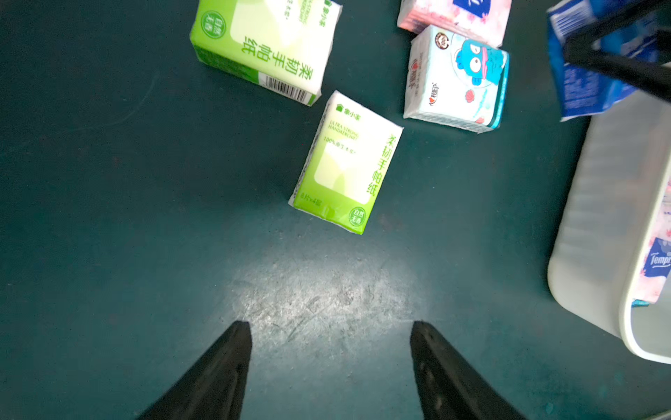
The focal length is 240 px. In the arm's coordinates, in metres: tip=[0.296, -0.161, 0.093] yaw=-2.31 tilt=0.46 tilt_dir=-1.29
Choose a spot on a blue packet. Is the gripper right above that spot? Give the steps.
Blue packet: at (588, 92)
Where the gripper would land: (305, 268)
Error right in the image ≈ 0.170 m
Error up in the image ≈ 0.110 m
Image right, in the arm's axes = (cos(yaw), sin(yaw)) = (cos(-2.31), sin(-2.31)) = (-0.674, -0.739)
Image up, in the arm's axes = (-sin(yaw), cos(yaw)) = (0.739, -0.674)
Move = error right × image right + error up × image up = 0.170 × (-0.674, -0.739) + 0.110 × (0.739, -0.674) = (-0.033, -0.200) m
New position = tip + move = (0.296, -0.161) + (-0.033, -0.200) = (0.263, -0.361) m
Distance to move = √((-0.033)² + (-0.200)²) = 0.203 m
Lined up (within 0.02 m)? 0.203 ≥ 0.02, so no
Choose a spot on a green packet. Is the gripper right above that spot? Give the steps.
Green packet: at (355, 142)
Where the gripper would land: (305, 268)
Error right in the image ≈ 0.028 m
Error up in the image ≈ 0.082 m
Image right, in the arm's axes = (cos(yaw), sin(yaw)) = (cos(-2.31), sin(-2.31)) = (-0.674, -0.739)
Image up, in the arm's axes = (-sin(yaw), cos(yaw)) = (0.739, -0.674)
Move = error right × image right + error up × image up = 0.028 × (-0.674, -0.739) + 0.082 × (0.739, -0.674) = (0.042, -0.076) m
New position = tip + move = (0.296, -0.161) + (0.042, -0.076) = (0.338, -0.237) m
Distance to move = √(0.042² + (-0.076)²) = 0.087 m
Lined up (within 0.02 m)? 0.087 ≥ 0.02, so no
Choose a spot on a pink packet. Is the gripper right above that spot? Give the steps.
Pink packet: at (474, 18)
Where the gripper would land: (305, 268)
Error right in the image ≈ 0.111 m
Error up in the image ≈ 0.161 m
Image right, in the arm's axes = (cos(yaw), sin(yaw)) = (cos(-2.31), sin(-2.31)) = (-0.674, -0.739)
Image up, in the arm's axes = (-sin(yaw), cos(yaw)) = (0.739, -0.674)
Move = error right × image right + error up × image up = 0.111 × (-0.674, -0.739) + 0.161 × (0.739, -0.674) = (0.044, -0.191) m
New position = tip + move = (0.296, -0.161) + (0.044, -0.191) = (0.340, -0.352) m
Distance to move = √(0.044² + (-0.191)²) = 0.196 m
Lined up (within 0.02 m)? 0.196 ≥ 0.02, so no
